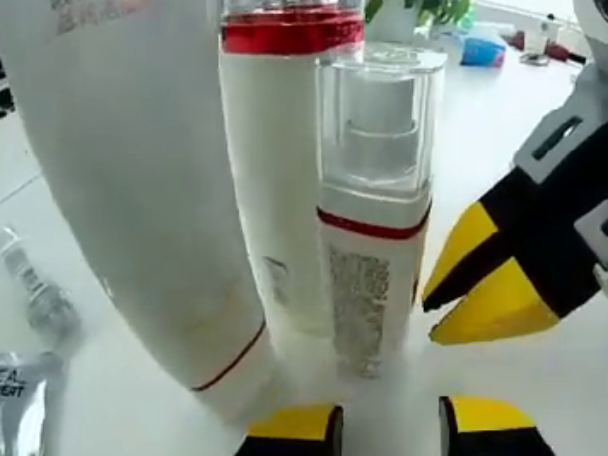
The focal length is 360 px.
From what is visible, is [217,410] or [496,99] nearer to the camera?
[217,410]

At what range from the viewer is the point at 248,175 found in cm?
11.5

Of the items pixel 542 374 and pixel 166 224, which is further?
pixel 542 374

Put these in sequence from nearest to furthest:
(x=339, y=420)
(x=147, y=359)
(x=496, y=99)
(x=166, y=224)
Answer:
(x=166, y=224) < (x=339, y=420) < (x=147, y=359) < (x=496, y=99)

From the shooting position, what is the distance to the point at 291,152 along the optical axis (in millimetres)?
106

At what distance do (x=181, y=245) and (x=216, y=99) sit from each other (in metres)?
0.035

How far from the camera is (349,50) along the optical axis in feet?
0.315

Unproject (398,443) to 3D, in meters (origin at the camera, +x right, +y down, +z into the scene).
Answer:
(0.031, 0.081, 0.115)

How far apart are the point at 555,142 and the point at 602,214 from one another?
39 mm

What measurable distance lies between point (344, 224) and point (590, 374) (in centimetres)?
14.1

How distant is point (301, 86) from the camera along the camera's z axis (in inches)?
3.63

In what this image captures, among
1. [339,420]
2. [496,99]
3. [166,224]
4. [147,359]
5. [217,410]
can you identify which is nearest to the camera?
[166,224]

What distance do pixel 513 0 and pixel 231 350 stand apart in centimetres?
236.2

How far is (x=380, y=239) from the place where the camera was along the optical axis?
0.091m

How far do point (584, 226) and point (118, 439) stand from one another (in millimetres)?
193

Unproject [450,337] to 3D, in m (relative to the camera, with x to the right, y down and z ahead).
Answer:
(0.050, 0.039, 0.116)

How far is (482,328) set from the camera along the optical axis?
0.341 feet

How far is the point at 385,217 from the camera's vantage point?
8.7 cm

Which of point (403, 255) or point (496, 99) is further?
point (496, 99)

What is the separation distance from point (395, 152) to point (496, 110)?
0.409 metres

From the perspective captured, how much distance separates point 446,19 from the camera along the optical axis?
751 millimetres

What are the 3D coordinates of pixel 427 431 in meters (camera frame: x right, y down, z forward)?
(0.043, 0.078, 0.117)

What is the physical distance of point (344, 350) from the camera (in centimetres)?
13.3
